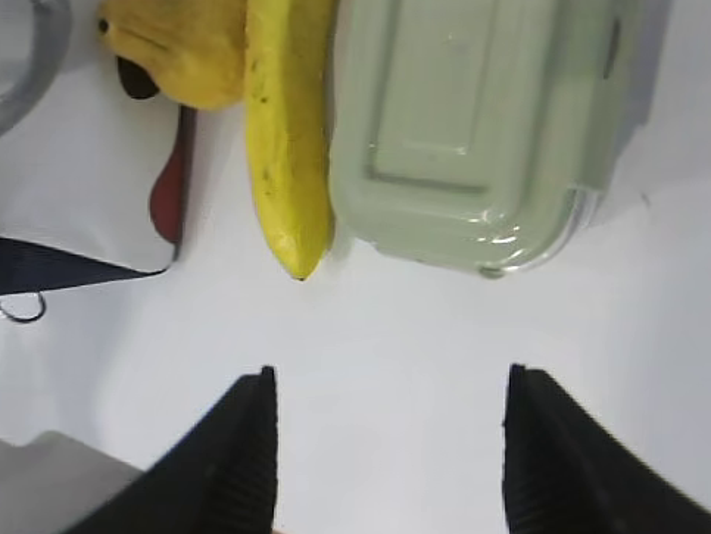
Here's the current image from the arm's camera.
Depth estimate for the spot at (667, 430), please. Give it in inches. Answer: 9.7 in
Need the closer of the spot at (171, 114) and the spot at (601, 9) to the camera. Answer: the spot at (601, 9)
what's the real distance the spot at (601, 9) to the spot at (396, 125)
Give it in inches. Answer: 3.0 in
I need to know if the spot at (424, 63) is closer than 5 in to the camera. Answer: no
